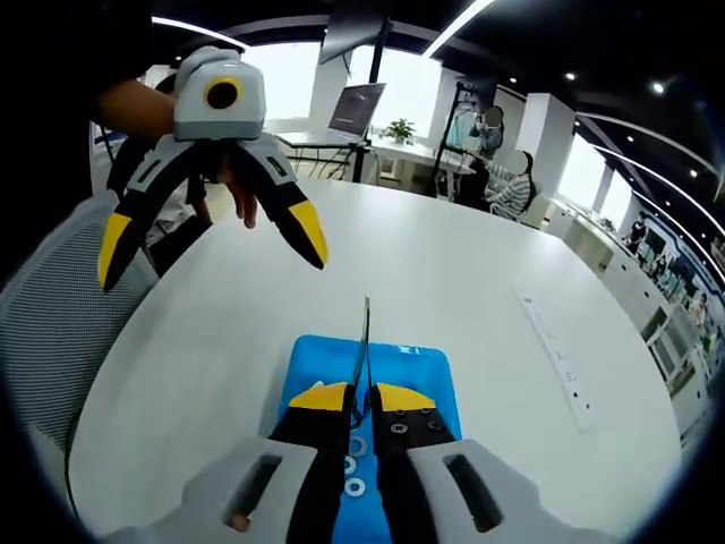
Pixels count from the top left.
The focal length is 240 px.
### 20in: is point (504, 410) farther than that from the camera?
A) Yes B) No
B)

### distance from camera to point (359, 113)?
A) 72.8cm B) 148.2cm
A)

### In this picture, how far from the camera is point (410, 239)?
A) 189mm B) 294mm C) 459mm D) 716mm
C)

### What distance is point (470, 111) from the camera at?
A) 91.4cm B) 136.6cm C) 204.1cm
B)

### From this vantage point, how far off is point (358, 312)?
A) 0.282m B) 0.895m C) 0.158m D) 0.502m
A)

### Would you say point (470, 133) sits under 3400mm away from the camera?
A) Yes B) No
A)

